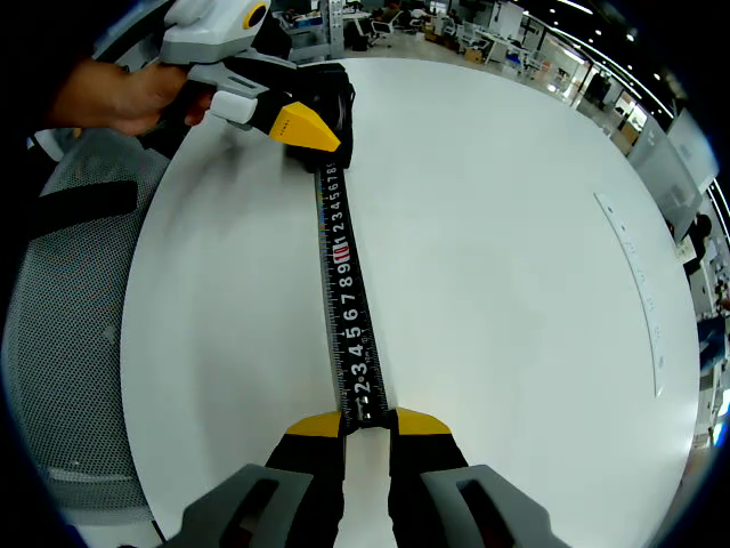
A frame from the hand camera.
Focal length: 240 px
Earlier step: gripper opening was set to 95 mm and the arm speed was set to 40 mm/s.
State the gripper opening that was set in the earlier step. The gripper opening was set to 95 mm.
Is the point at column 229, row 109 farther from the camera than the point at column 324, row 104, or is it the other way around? point at column 324, row 104
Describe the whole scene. A gripper with yellow-tipped fingers holds the end of a black tape measure pulled out over a white table. At the far end of the tape, a hand is holding a grey and white device with a yellow tip, and a white ruler-like strip lies on the right side of the table. An office with desks and chairs is visible in the background.
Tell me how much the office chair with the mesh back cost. I can't tell what the chair cost from a photo.
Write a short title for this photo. Gripper holding a tape measure
